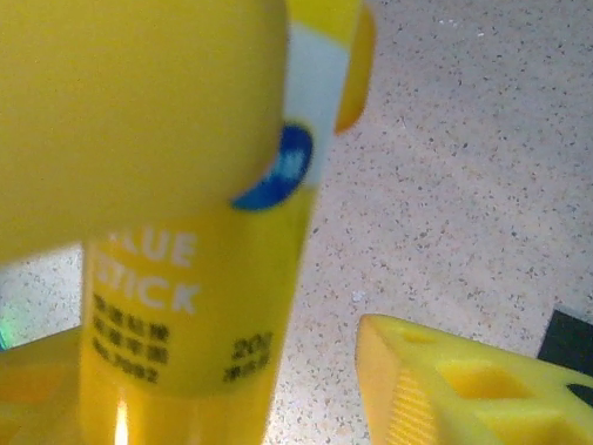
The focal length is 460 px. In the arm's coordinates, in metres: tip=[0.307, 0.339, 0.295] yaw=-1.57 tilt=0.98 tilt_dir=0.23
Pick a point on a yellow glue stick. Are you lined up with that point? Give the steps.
Yellow glue stick: at (188, 295)
Where the gripper would land if lowered vertically: (245, 338)
Error right in the picture ≈ 0.013 m (measured parallel to the ground, though from here the point appears left of the landing spot)
Error up in the picture ≈ -0.003 m
Picture right, in the arm's axes = (cos(yaw), sin(yaw)) = (cos(-1.57), sin(-1.57)) = (0.001, -1.000)
Picture up, in the arm's axes = (-sin(yaw), cos(yaw)) = (1.000, 0.001)
Move = error right × picture right + error up × picture up = 0.013 × (0.001, -1.000) + (-0.003) × (1.000, 0.001) = (-0.003, -0.013) m
Goal = tip + move = (0.307, 0.339) + (-0.003, -0.013) = (0.304, 0.326) m
Length of the move = √((-0.003)² + (-0.013)²) = 0.013 m
Lined up (within 0.02 m)? 0.013 < 0.02, so yes
